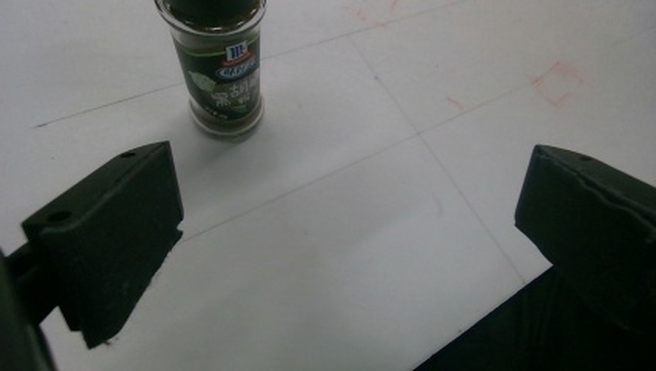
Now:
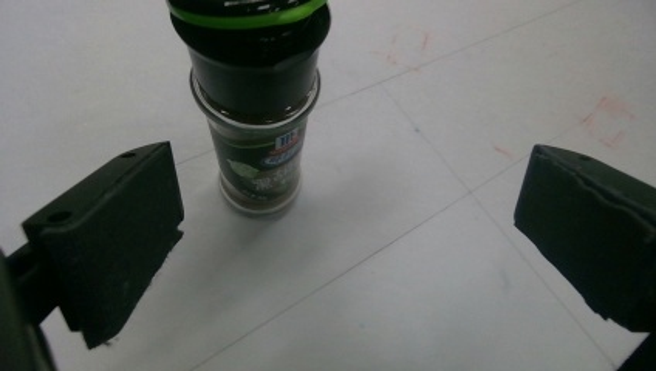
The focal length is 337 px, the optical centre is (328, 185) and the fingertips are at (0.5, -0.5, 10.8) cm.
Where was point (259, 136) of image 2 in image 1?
[212, 43]
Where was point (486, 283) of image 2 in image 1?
[422, 209]
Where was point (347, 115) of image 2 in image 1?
[314, 60]
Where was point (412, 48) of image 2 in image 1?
[381, 6]
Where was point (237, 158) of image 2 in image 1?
[196, 69]
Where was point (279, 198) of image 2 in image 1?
[239, 120]
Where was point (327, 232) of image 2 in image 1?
[283, 156]
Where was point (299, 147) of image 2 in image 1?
[253, 66]
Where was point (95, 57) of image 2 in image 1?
out of view
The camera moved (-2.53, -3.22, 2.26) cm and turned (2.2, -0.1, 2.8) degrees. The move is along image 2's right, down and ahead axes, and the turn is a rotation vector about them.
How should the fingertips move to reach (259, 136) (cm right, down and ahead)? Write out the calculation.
Same point in image 1: (212, 43)
Lens distortion: small
Without the rotation = (212, 43) rotated by (-2.2, 0.1, -2.8) degrees = (208, 64)
Shift in y = 64 − 136 = -72 px
Pixels from centre = 64 − 185 = -121 px
Depth = (focal length × move down − pixels from centre × move ahead) / shift = (337 × (-3.22) − (-121) × 2.26) / (-72) = (-1085.14 − (-273.46)) / (-72) = -811.68 / (-72) = 11.3 cm
Right of the camera = (x − centre x) × depth / focal length = (259 − 328) × 11.3 / 337 = -2.3 cm
Down from the camera = (y − centre y) × depth / focal length = (136 − 185) × 11.3 / 337 = -1.6 cm
Offset = (right, down, depth) − fingertips = (-2.3, -1.6, 11.3) − (0.5, -0.5, 10.8) = (-2.8, -1.1, 0.5) cm
If I closed now, would that point be between the fingertips? maybe
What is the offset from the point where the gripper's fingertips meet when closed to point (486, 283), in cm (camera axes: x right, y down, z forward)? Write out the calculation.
Same point in image 1: (422, 209)
Lens distortion: small
Without the rotation = (422, 209) rotated by (-2.2, 0.1, -2.8) degrees = (424, 217)
Shift in y = 217 − 283 = -66 px
Pixels from centre = 217 − 185 = 32 px
Depth = (focal length × move down − pixels from centre × move ahead) / shift = (337 × (-3.22) − 32 × 2.26) / (-66) = (-1085.14 − 72.32) / (-66) = -1157.46 / (-66) = 17.5 cm
Right of the camera = (x − centre x) × depth / focal length = (486 − 328) × 17.5 / 337 = 8.2 cm
Down from the camera = (y − centre y) × depth / focal length = (283 − 185) × 17.5 / 337 = 5.1 cm
Offset = (right, down, depth) − fingertips = (8.2, 5.1, 17.5) − (0.5, -0.5, 10.8) = (7.7, 5.6, 6.7) cm
If I closed now, would that point be between the fingertips? no
